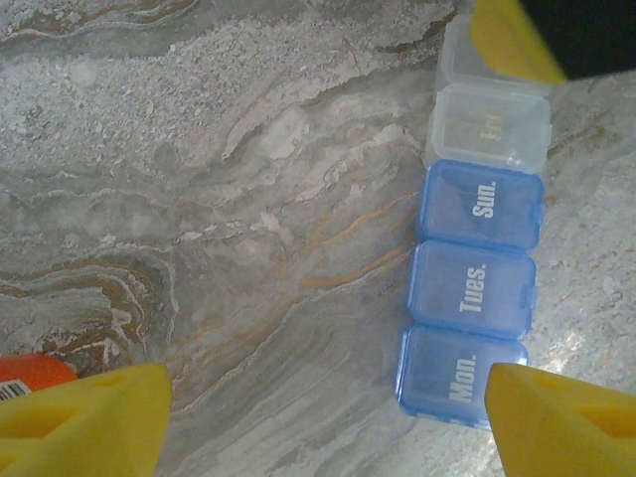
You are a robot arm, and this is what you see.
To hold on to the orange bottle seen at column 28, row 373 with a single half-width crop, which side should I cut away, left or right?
right
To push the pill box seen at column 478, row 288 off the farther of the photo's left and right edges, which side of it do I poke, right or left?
right
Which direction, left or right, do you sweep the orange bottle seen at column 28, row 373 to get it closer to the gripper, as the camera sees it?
right
